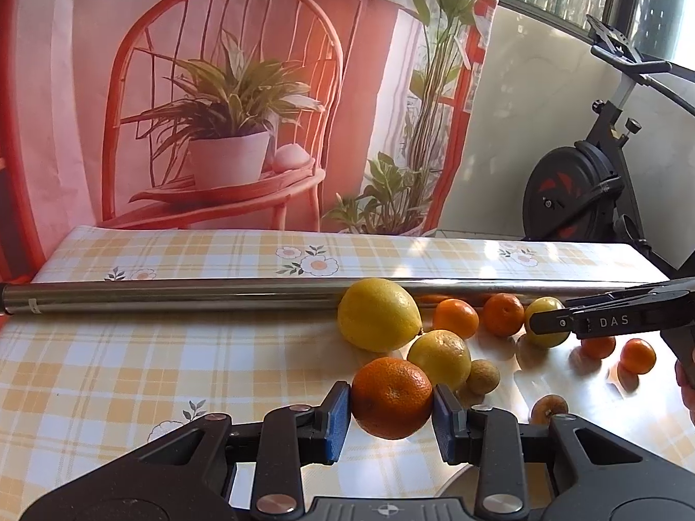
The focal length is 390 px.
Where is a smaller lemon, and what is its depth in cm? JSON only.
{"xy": [440, 360], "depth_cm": 25.5}
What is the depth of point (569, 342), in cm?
35.5
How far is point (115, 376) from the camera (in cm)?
22.3
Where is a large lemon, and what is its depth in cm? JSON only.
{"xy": [379, 315], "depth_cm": 27.1}
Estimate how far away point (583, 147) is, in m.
1.144
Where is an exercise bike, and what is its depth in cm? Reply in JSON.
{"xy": [602, 184], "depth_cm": 105.8}
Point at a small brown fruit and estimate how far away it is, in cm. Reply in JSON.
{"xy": [482, 377], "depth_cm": 27.1}
